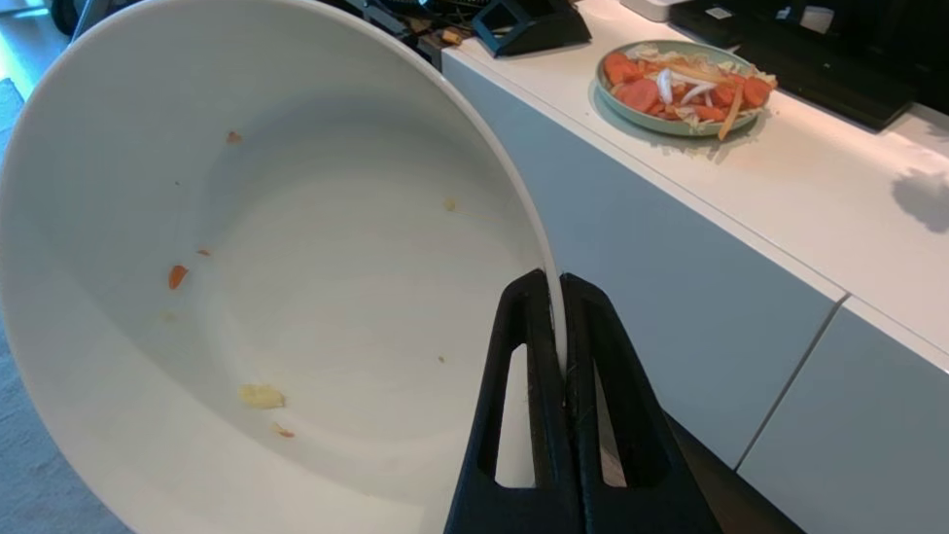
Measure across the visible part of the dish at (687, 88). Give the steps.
True size ≈ 18.9 cm
Endpoints: (597, 76), (768, 100)
Size in the image = √((768 - 597)² + (100 - 76)²) = 173 px
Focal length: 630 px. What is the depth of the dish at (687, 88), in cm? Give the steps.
Distance from the camera = focal length × true size / size in the image = 630 × 18.9 / 173 = 68.8 cm
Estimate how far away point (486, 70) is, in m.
0.78
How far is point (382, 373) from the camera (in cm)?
18.3
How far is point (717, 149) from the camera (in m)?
0.67
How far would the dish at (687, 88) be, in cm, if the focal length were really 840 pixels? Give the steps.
Distance from the camera = focal length × true size / size in the image = 840 × 18.9 / 173 = 91.8 cm
